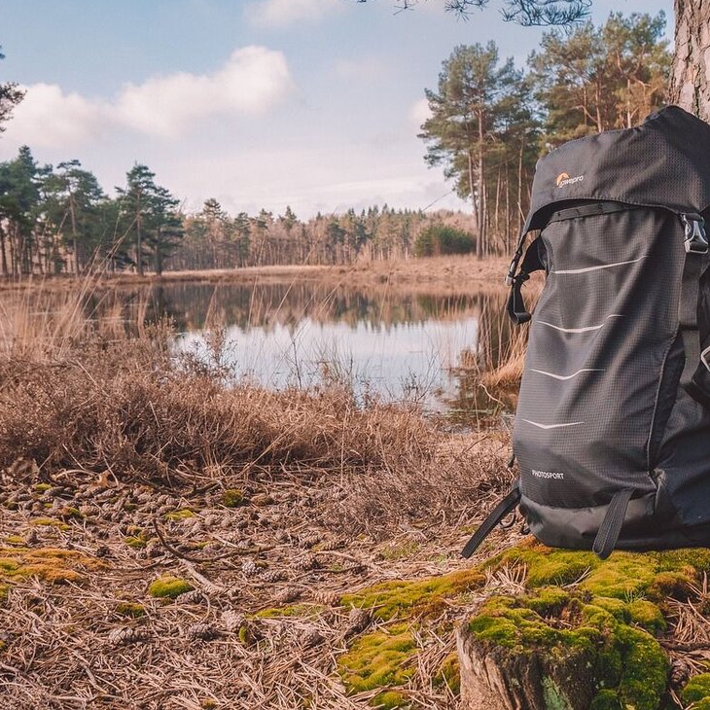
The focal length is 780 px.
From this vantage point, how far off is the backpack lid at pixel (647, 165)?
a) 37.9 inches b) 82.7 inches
a
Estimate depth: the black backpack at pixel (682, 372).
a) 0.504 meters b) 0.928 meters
b
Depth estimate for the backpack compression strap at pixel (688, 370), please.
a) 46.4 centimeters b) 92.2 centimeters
b
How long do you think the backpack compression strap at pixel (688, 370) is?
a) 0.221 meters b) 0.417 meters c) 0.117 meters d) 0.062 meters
b
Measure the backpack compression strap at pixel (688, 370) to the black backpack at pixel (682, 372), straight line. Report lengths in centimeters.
0.9 centimeters.
